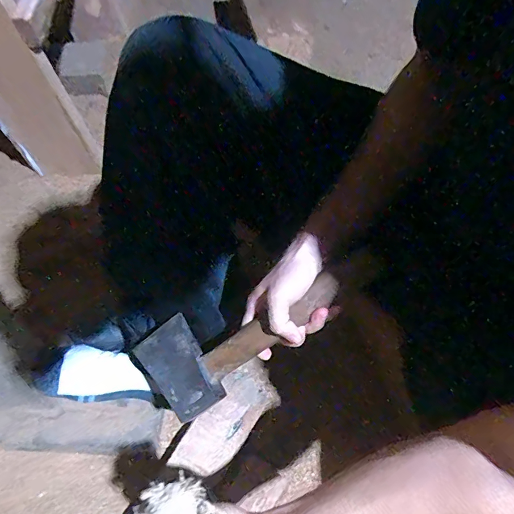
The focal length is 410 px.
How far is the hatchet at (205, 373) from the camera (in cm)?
44.4
